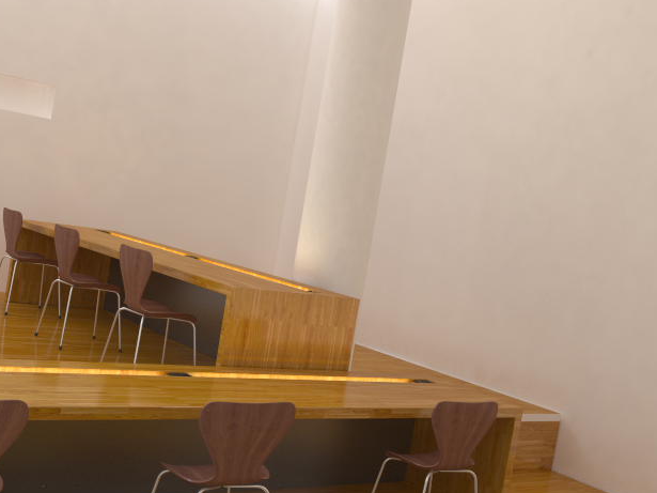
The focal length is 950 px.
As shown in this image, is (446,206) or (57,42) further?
(57,42)

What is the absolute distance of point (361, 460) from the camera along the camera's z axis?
503 centimetres

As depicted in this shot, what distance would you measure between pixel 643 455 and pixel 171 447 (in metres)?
2.82

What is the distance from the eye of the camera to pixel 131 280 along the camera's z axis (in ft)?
16.1

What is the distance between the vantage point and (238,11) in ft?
27.7

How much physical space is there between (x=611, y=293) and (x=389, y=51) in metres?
2.03

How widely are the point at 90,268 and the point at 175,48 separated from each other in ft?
6.70

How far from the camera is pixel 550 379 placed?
6104mm

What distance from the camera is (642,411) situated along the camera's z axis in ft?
18.0

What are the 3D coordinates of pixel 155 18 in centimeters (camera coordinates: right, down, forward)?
(-141, -187, 802)

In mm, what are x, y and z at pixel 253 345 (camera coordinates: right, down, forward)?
(-359, 482, 4625)

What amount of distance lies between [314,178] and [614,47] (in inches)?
85.6

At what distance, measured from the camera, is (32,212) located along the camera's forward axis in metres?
7.65

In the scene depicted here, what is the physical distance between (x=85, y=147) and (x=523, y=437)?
4.24m

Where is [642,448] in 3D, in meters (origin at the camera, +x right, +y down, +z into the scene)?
(1.87, 1.20, 5.47)

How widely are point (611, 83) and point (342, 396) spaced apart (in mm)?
3012

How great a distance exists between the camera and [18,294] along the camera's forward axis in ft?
23.4

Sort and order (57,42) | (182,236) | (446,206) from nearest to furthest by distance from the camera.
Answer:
(446,206) → (57,42) → (182,236)

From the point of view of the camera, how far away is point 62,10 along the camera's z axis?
24.9ft

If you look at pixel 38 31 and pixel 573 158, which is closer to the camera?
pixel 573 158

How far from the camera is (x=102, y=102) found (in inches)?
309

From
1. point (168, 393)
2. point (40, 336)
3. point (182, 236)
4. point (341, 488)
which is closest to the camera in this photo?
point (168, 393)
